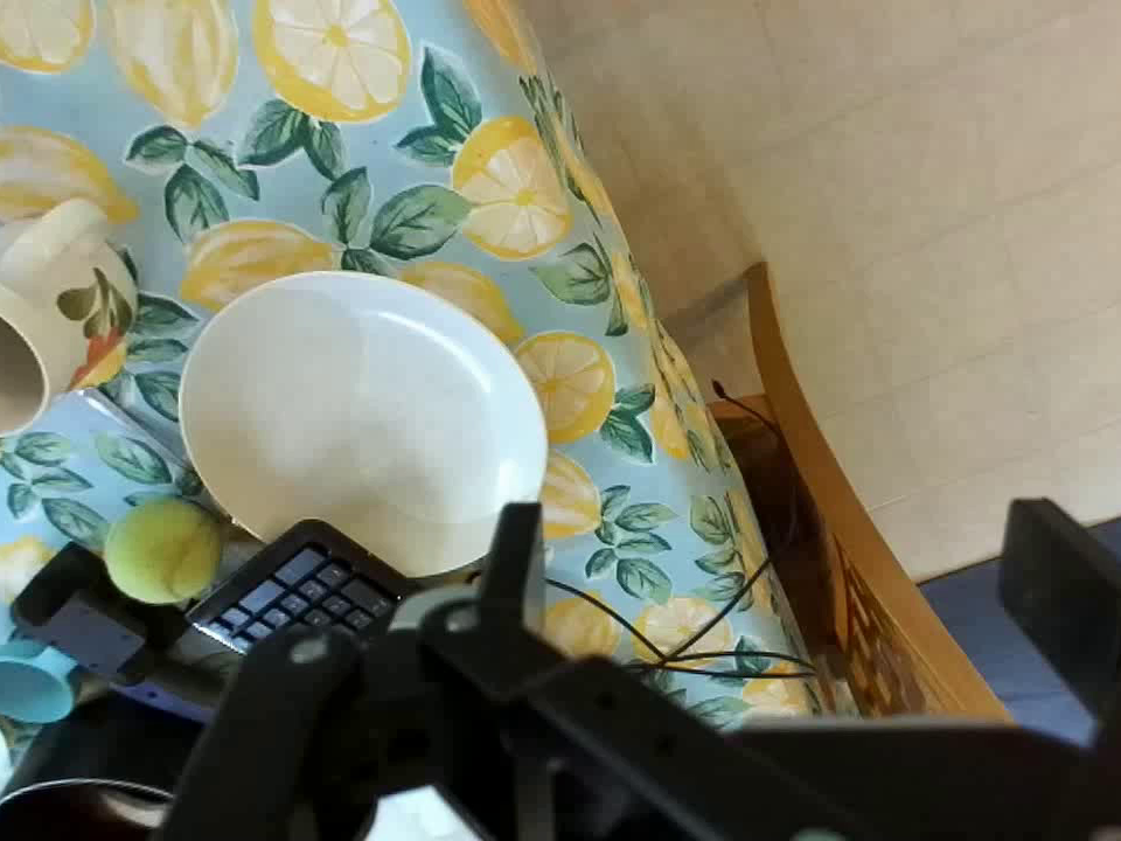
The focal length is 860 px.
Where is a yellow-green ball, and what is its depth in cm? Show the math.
Pixel: (162, 547)
Edge pixels: (162, 499), (162, 603)
Span in the image = 603 - 499 = 104 px
Real span ≈ 6.5 cm
Distance from the camera = focal length × real span / span in the image = 860 × 6.5 / 104 = 53.8 cm
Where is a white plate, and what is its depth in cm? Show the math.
Pixel: (360, 404)
Edge pixels: (183, 374), (546, 463)
Span in the image = √((546 - 183)² + (463 - 374)²) = 374 px
Real span ≈ 21.8 cm
Distance from the camera = focal length × real span / span in the image = 860 × 21.8 / 374 = 50.1 cm
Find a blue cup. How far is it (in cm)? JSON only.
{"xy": [28, 679], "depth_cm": 62.6}
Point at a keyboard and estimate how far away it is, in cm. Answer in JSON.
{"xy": [318, 582], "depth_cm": 56.3}
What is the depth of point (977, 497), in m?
1.526
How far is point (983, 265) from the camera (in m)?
1.295
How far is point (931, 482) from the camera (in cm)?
150.9
